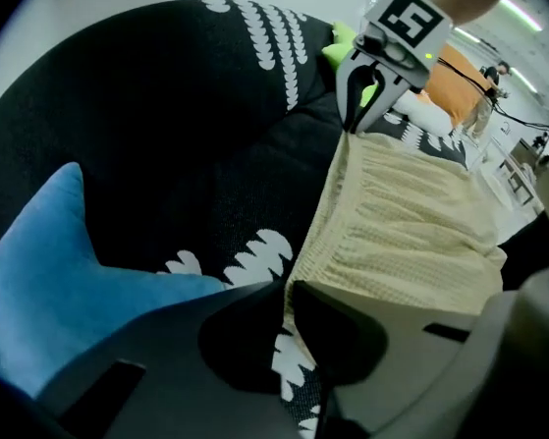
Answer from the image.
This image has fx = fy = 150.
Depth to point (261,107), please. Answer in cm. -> Roughly 25.2 centimeters.
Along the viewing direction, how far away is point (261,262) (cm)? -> Maybe 14.3 centimeters.
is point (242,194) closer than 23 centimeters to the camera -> Yes.
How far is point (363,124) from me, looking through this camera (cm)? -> Somewhere near 16.1 centimeters.
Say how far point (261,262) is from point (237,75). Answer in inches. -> Around 11.4 inches, point to point.
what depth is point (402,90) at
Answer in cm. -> About 10.7 centimeters from the camera.
